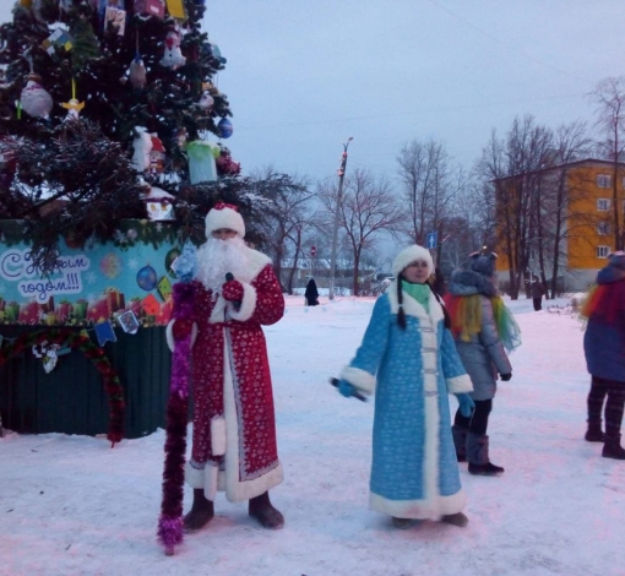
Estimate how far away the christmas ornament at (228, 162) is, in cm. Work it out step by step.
Opposite edges: (225, 147), (225, 175)
Real span ≈ 30.3 cm
Apparent span = 175 − 147 = 28 px
Focal length ≈ 660 px
Depth = focal length × real span / apparent span = 660 × 30.3 / 28 = 714.2 cm
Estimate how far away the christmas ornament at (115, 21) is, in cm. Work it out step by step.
Opposite edges: (118, 8), (118, 35)
Real span ≈ 25.9 cm
Apparent span = 35 − 8 = 27 px
Depth = focal length × real span / apparent span = 660 × 25.9 / 27 = 633.1 cm
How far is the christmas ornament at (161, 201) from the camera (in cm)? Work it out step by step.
Opposite edges: (158, 187), (158, 221)
Real span ≈ 31.6 cm
Apparent span = 221 − 187 = 34 px
Depth = focal length × real span / apparent span = 660 × 31.6 / 34 = 613.4 cm
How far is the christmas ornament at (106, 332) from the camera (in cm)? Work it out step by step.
Opposite edges: (96, 323), (103, 346)
Real span ≈ 22.2 cm
Apparent span = √((103 − 96)² + (346 − 323)²) = 24 px
Depth = focal length × real span / apparent span = 660 × 22.2 / 24 = 610.5 cm
